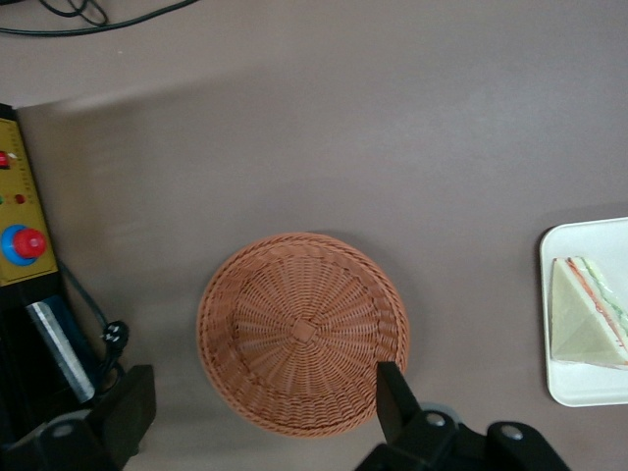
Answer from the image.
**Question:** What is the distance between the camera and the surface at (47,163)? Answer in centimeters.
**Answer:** Around 57.9 cm

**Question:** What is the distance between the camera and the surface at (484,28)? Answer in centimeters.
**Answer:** Around 49.6 cm

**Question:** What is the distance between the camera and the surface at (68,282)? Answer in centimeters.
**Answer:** Around 59.8 cm

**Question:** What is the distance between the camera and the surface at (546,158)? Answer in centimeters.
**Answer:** Around 51.0 cm

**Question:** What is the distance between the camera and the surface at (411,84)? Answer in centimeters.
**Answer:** Around 51.4 cm

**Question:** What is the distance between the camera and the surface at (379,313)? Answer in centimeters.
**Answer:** Around 54.1 cm

